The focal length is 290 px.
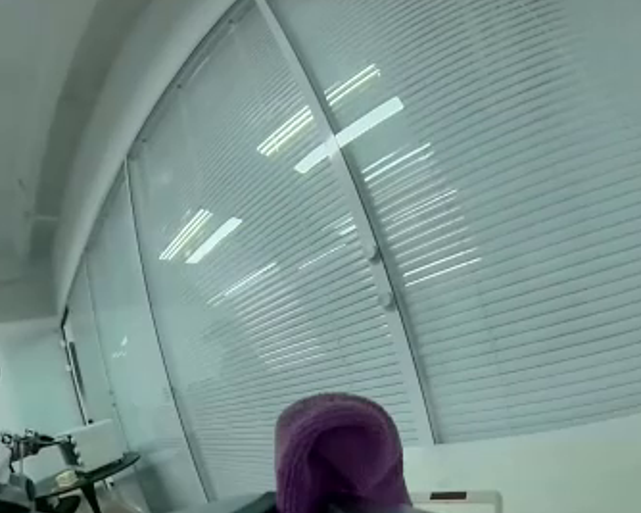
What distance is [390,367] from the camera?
600 mm

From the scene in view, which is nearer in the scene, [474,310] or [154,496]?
[474,310]

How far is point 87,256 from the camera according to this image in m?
2.086

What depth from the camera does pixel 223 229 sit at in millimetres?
973

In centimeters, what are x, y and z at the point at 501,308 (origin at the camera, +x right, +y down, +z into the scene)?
(34.3, 8.0, 50.2)

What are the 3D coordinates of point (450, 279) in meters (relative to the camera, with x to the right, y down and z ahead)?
(0.258, 0.037, 0.565)

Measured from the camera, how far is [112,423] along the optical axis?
4.393 ft

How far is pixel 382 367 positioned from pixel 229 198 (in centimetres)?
71.7

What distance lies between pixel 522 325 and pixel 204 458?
1274mm

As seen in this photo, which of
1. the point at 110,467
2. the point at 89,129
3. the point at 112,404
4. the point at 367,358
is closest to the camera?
the point at 367,358

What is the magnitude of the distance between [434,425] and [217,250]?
2.767 ft

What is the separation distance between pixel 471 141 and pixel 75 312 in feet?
11.267

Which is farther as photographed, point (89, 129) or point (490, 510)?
point (89, 129)

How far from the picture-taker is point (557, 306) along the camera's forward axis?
44.6 centimetres

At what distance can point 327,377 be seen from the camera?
2.262ft

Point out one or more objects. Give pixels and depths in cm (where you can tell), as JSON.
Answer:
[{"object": "telephone", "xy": [467, 508], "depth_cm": 20.0}, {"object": "cloth", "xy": [325, 483]}]

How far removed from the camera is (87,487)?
3.534 feet

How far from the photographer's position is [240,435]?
863 millimetres
